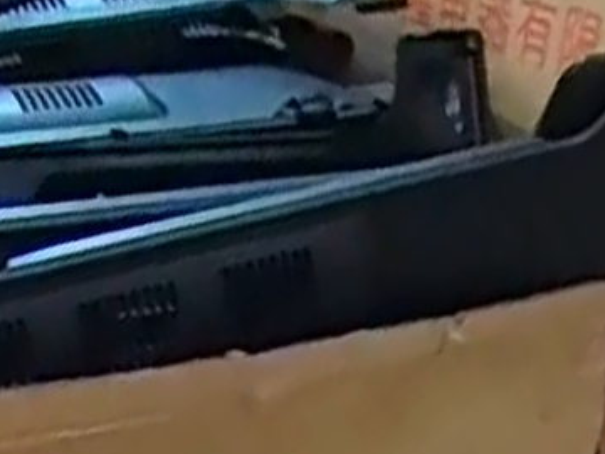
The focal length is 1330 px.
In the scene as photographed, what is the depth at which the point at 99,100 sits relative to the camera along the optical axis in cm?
72.2

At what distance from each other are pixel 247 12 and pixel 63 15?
5.21 inches

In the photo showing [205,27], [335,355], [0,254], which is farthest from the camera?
[205,27]

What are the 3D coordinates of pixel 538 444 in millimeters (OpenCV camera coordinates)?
(129, 120, 748)

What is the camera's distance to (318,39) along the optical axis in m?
0.880

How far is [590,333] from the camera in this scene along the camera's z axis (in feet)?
2.443

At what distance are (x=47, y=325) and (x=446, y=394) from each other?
0.223 metres

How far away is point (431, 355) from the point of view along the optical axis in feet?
2.214

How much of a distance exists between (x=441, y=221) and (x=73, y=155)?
0.186m

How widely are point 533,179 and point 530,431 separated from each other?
0.488ft

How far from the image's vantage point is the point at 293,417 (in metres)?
0.634

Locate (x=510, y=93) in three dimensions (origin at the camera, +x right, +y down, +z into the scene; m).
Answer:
(0.129, -0.083, 0.855)

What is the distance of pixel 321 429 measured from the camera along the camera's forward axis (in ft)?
2.126

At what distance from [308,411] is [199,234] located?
107mm

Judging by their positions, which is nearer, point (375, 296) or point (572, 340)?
point (375, 296)

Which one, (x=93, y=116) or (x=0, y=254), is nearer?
(x=0, y=254)

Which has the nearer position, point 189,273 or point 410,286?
point 189,273

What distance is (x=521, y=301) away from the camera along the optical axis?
0.699 meters

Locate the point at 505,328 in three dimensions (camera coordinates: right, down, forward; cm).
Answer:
(10.3, 5.2, 69.8)

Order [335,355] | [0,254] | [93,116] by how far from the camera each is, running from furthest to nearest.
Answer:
1. [93,116]
2. [335,355]
3. [0,254]

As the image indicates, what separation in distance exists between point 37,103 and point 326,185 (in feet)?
0.597

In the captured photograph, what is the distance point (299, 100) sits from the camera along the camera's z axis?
75.6 cm

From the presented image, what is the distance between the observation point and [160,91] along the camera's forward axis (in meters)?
0.756
